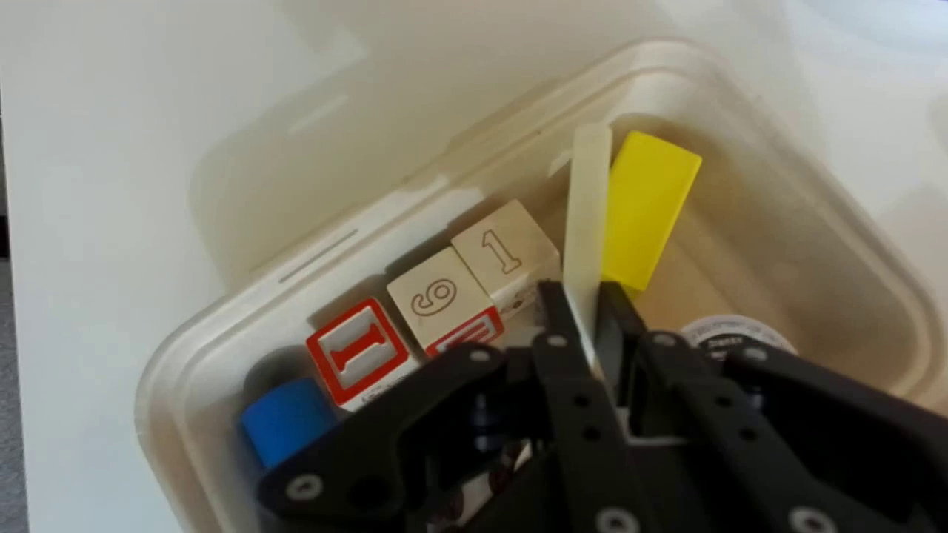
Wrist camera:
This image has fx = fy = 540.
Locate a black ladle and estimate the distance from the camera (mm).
This image doesn't seem to have a black ladle in it.
distance from camera to the red-lettered block located at <362, 354>?
188 millimeters.
Give a pixel on a yellow block, and its distance along the optical axis in mm.
<651, 208>, 191 millimeters
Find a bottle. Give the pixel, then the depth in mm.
I don't see the bottle anywhere in the frame.
